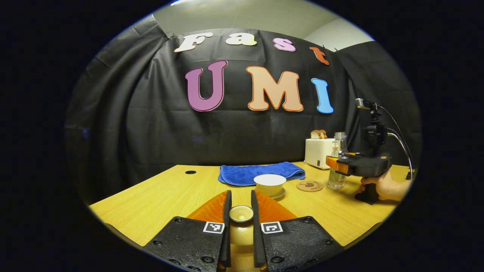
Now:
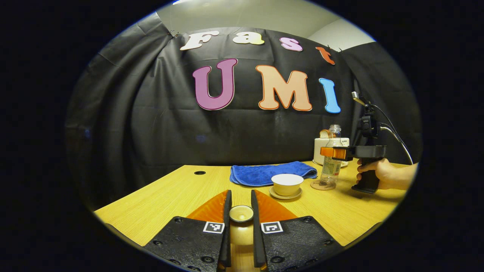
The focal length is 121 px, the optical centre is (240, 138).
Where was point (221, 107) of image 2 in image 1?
[211, 108]
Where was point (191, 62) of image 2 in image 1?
[184, 64]
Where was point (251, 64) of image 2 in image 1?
[242, 65]
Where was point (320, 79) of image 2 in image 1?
[312, 79]
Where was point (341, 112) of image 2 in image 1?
[334, 112]
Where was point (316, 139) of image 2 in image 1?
[307, 140]
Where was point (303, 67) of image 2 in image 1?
[295, 68]
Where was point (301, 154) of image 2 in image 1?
[292, 154]
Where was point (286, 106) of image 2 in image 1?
[276, 107]
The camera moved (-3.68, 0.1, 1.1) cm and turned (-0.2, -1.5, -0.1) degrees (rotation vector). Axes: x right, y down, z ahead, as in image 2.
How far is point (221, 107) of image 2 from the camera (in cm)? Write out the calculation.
In image 1: (211, 108)
Lens distortion: too large to triangulate
Estimated depth ≈ 59.9 cm
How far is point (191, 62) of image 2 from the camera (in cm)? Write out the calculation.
In image 1: (184, 64)
Lens distortion: too large to triangulate
Estimated depth ≈ 59.3 cm
